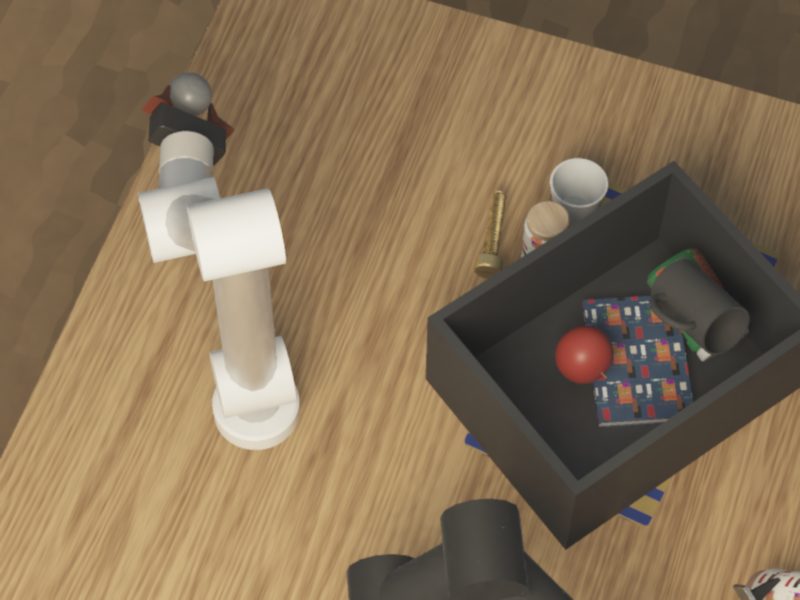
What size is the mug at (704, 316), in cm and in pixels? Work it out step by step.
Actual size ≈ 13.1 cm
Edges: (658, 274), (735, 344)
Size in pixels = √((735 − 658)² + (344 − 274)²) = 104 px
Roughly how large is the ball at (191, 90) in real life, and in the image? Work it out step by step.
Actual size ≈ 5.2 cm
Edges: (191, 72), (191, 113)
Size in pixels = 113 − 72 = 41 px
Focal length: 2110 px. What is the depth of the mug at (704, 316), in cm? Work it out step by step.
Depth = focal length × actual size / size in pixels = 2110 × 13.1 / 104 = 265.8 cm
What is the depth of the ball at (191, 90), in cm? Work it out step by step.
Depth = focal length × actual size / size in pixels = 2110 × 5.2 / 41 = 267.6 cm
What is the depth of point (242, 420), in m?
2.724
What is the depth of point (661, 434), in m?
2.566
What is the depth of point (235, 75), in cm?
303.2
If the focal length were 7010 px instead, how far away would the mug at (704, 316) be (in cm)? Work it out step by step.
Depth = focal length × actual size / size in pixels = 7010 × 13.1 / 104 = 883.0 cm
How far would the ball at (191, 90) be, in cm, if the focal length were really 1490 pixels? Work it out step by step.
Depth = focal length × actual size / size in pixels = 1490 × 5.2 / 41 = 189.0 cm
